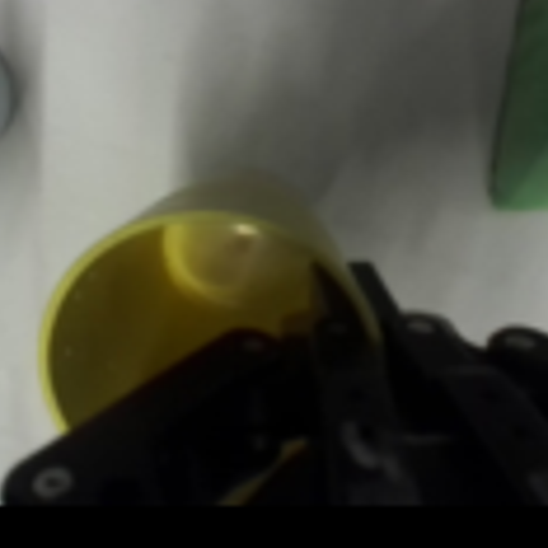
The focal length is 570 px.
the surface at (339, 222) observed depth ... 0.248 m
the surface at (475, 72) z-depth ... 0.222 m
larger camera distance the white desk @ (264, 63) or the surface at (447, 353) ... The white desk @ (264, 63)
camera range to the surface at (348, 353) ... 0.105 m
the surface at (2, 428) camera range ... 0.298 m
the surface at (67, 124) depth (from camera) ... 0.232 m
